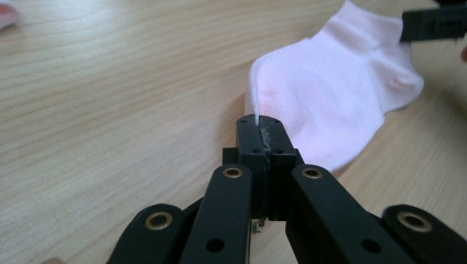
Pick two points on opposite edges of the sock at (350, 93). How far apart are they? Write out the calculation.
Real size ≈ 8.3 cm
Edge pixels: (300, 42), (381, 124)
Size in the image = sqrt((381 - 300)^2 + (124 - 42)^2) = 115 px
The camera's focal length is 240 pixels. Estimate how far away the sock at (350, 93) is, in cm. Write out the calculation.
Depth = focal length * real size / size in the image = 240 * 8.3 / 115 = 17.3 cm
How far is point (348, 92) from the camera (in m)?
0.169
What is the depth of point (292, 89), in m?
0.140
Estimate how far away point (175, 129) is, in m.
0.126
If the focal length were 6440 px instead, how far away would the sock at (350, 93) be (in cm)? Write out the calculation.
Depth = focal length * real size / size in the image = 6440 * 8.3 / 115 = 464.8 cm
